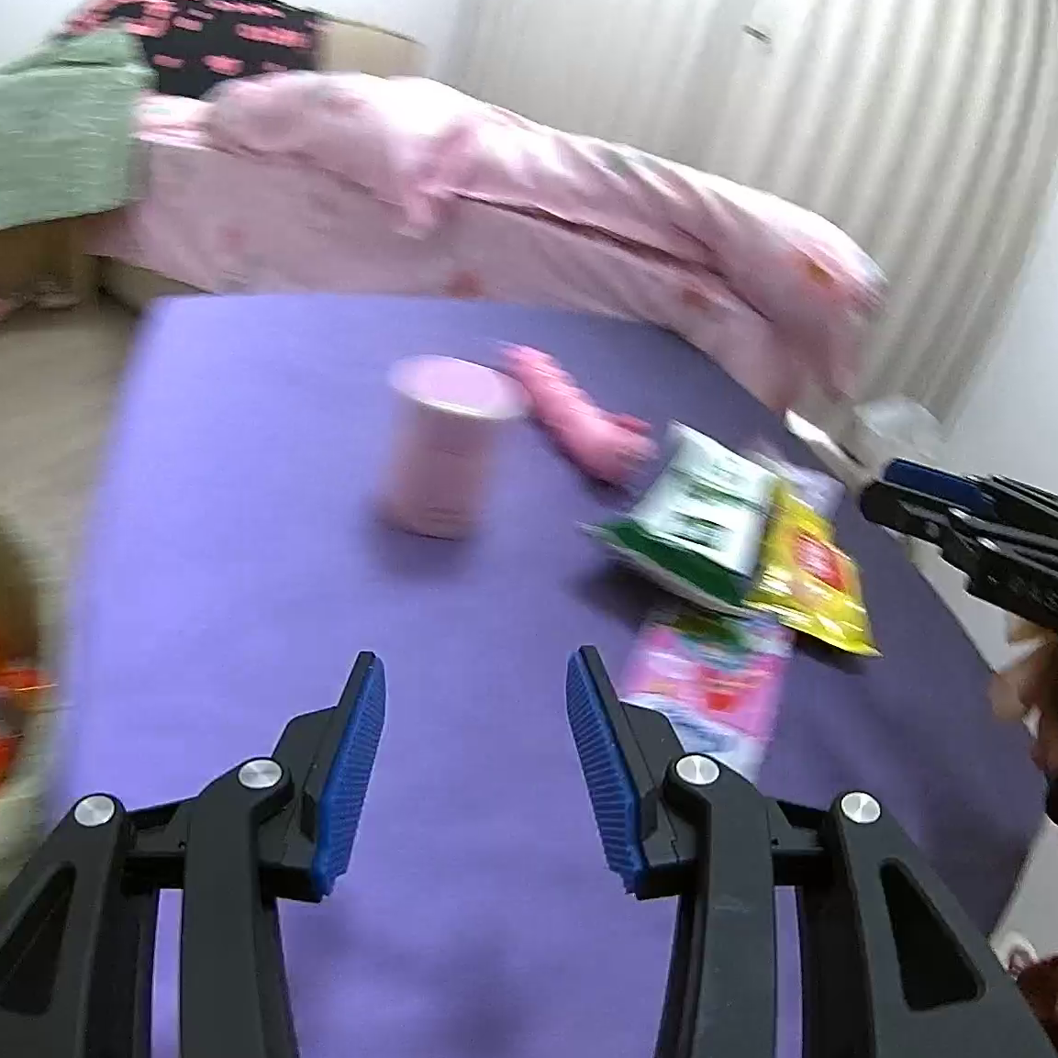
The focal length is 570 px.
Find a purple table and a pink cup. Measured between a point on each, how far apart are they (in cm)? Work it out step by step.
Purple table: at (259, 516), depth ≈ 24.4 cm
Pink cup: at (447, 447), depth ≈ 22.8 cm
Gap in the image plane ≈ 9.1 cm
Depth gap = 24.4 - 22.8 = 1.6 cm
Straight-line distance = sqrt(gap in the image plane^2 + depth gap^2) = sqrt(9.1^2 + 1.6^2) = 9.2 cm
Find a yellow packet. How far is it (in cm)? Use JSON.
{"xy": [814, 580], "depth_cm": 27.9}
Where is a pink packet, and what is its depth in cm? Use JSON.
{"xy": [708, 690], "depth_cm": 20.8}
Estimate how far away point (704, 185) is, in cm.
50.9
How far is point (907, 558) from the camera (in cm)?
36.3
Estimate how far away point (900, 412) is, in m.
1.568
